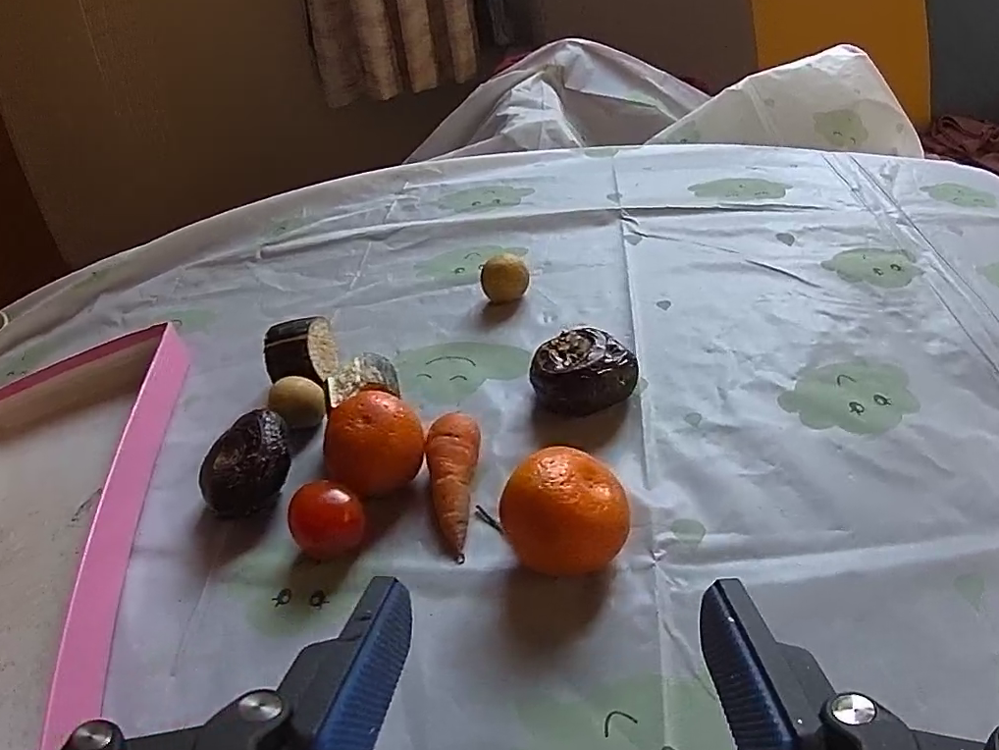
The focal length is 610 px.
(1) Does the orange at <560, 508> stretch wider than 0.79 inches?
Solution: yes
(2) What is the Euclidean distance between the carrot at <451, 437> and the pink-rimmed tray at <54, 565>? Give it in inches.
Solution: 8.2 inches
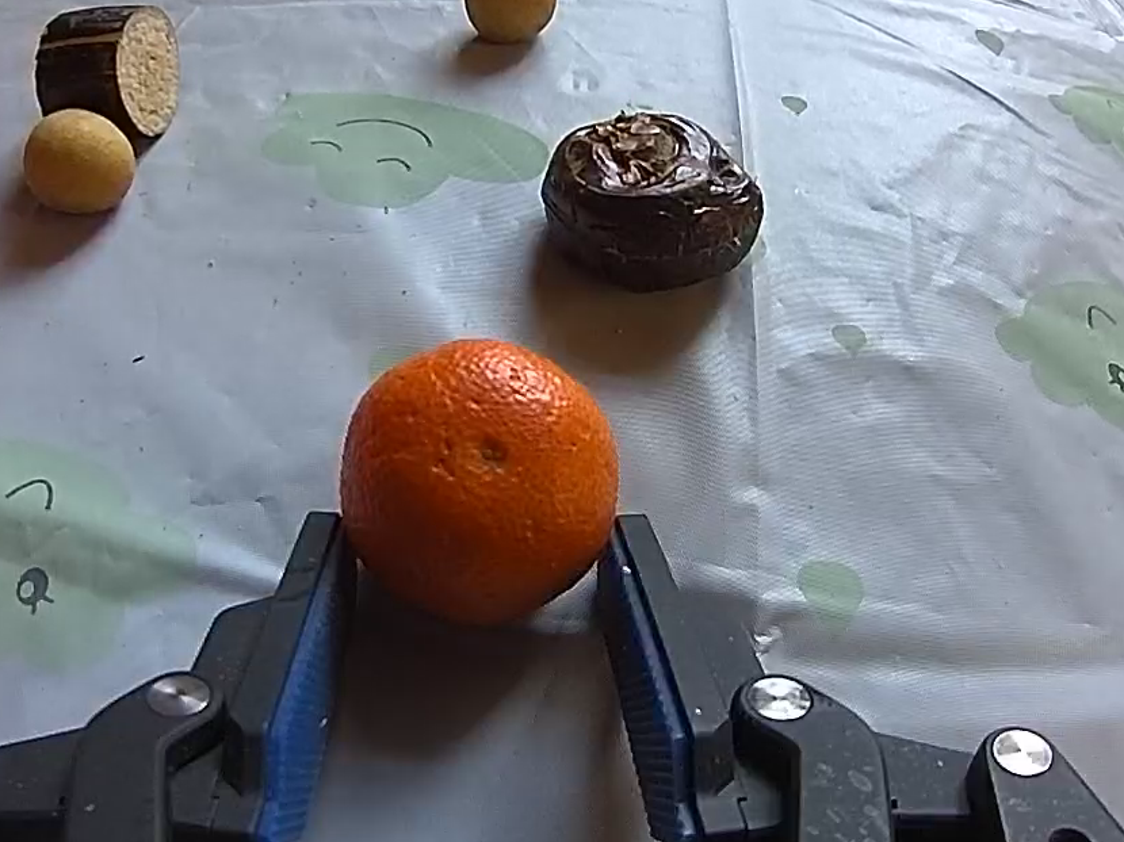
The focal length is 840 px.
(3) Does the dark wrinkled fruit at <649, 199> stretch wider than 2.8 inches?
Solution: no
(4) What is the Euclidean distance between the orange at <476, 486> and the dark wrinkled fruit at <649, 199>? Give it in inches.
Solution: 2.8 inches
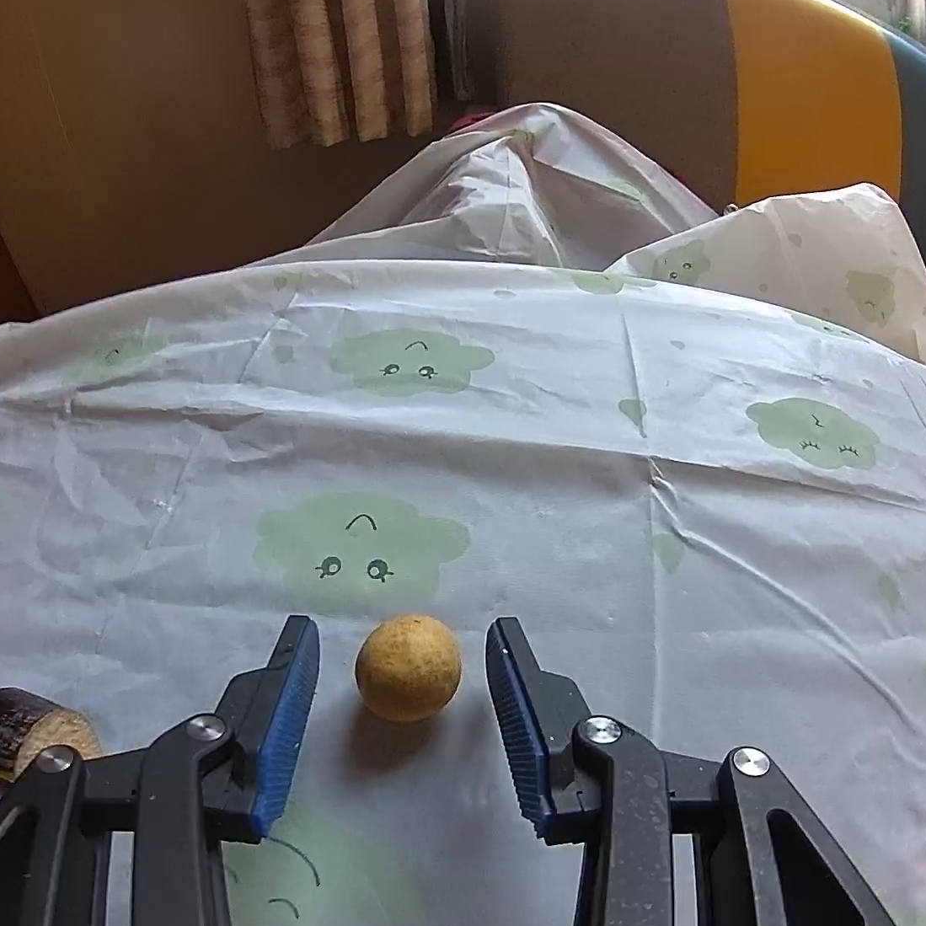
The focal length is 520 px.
(5) Does the round tan longan at <406, 671> stretch wider than 0.4 inches?
Solution: yes
